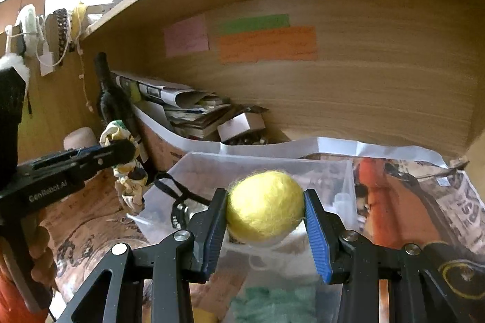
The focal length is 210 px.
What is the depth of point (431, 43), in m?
0.244
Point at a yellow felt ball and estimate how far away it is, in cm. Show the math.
Location: (264, 206)
Opposite edges: (262, 172), (267, 240)
Span in the image = √((267 − 262)² + (240 − 172)²) = 68 px
True span ≈ 3.6 cm
Distance from the camera = focal length × true span ÷ span in the image = 210 × 3.6 ÷ 68 = 11.1 cm
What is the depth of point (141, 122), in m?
0.373
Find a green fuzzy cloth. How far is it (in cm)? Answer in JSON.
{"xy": [280, 319], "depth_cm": 13.2}
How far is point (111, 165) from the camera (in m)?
0.150
